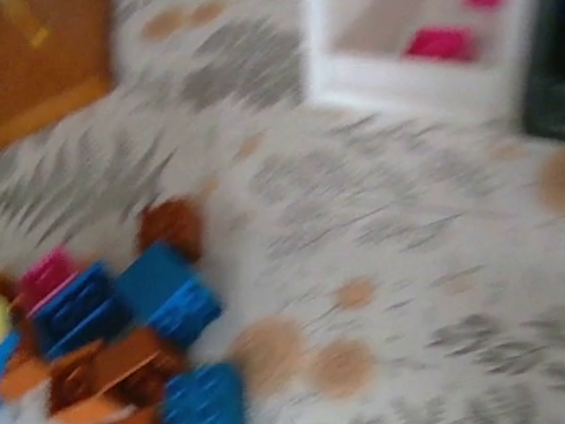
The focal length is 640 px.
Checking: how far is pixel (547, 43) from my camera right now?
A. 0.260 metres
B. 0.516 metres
A
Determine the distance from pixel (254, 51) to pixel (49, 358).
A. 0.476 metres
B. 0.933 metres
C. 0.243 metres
C
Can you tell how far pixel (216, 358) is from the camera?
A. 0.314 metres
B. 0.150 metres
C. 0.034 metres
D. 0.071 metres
A
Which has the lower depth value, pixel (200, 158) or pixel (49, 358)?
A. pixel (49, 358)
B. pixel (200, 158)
A
